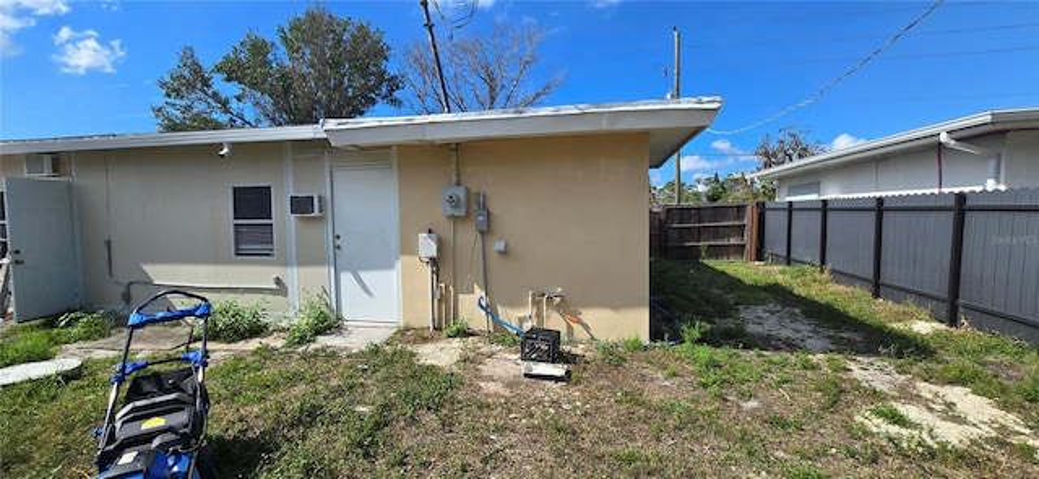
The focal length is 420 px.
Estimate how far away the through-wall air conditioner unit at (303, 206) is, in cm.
485.2
